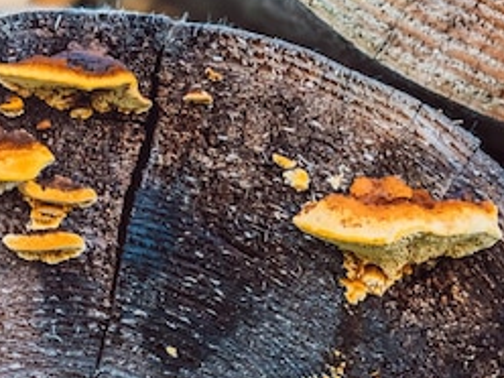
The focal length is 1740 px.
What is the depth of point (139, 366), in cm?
49.6
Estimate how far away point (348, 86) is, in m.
0.496
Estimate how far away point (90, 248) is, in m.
0.497
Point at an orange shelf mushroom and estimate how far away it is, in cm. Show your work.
Location: (395, 230)
Edge pixels: (301, 230), (498, 226)
Apparent size = √((498 - 301)² + (230 - 226)²) = 197 px
Physical size ≈ 5.5 cm
Distance from the camera = focal length × physical size / apparent size = 1740 × 5.5 / 197 = 48.6 cm
